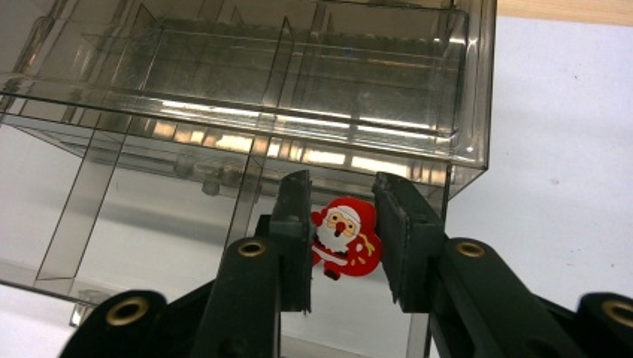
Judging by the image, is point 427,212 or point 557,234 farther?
point 557,234

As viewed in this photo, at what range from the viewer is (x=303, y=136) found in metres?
0.11

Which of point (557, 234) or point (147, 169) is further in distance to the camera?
point (147, 169)

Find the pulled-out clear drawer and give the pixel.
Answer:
(150,246)

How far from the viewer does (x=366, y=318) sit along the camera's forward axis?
186mm

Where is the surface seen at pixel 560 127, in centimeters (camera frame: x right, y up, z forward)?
(15.5, 3.2, 20.4)

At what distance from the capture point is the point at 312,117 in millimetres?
113

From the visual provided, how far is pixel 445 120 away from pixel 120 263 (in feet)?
0.70

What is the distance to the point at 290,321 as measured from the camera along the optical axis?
0.19 meters

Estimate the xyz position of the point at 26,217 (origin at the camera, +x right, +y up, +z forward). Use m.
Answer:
(-0.208, -0.028, 0.231)

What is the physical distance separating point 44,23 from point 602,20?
34.3 centimetres

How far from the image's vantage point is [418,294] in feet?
0.26

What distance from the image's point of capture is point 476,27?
116mm

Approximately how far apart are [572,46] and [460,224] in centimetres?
14.8

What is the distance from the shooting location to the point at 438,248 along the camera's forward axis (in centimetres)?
7.5

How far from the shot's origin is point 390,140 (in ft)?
0.35

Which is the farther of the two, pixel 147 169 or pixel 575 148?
pixel 147 169
